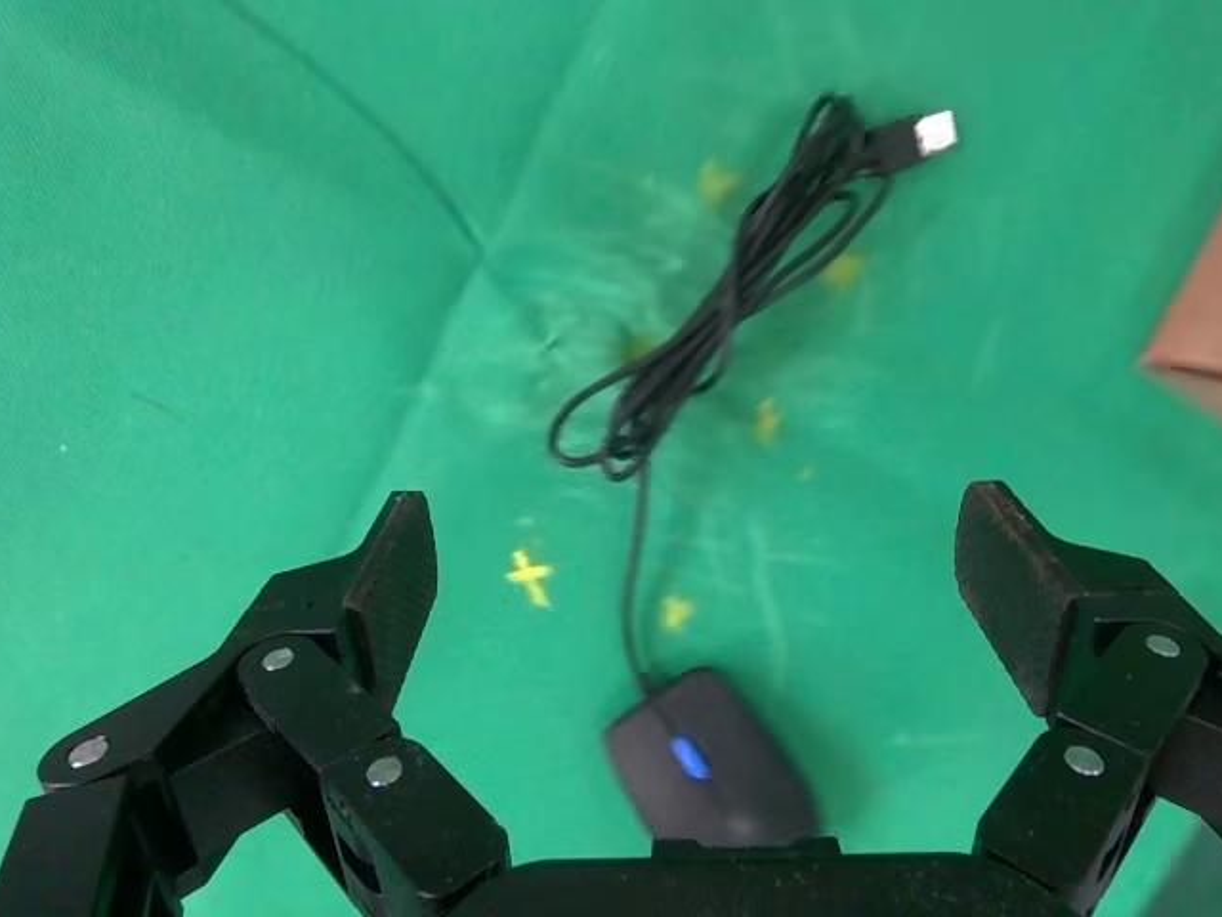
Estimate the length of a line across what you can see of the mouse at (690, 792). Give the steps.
Actual size: about 5.8 cm
Opposite edges: (646, 823), (774, 736)
Size in pixels = sqrt((774 - 646)^2 + (823 - 736)^2) = 155 px
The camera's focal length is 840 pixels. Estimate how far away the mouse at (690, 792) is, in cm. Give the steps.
Distance = focal length * actual size / size in pixels = 840 * 5.8 / 155 = 31.4 cm
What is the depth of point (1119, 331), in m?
0.331
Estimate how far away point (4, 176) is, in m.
0.219
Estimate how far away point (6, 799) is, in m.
0.263
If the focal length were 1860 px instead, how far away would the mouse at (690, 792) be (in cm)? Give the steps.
Distance = focal length * actual size / size in pixels = 1860 * 5.8 / 155 = 69.6 cm
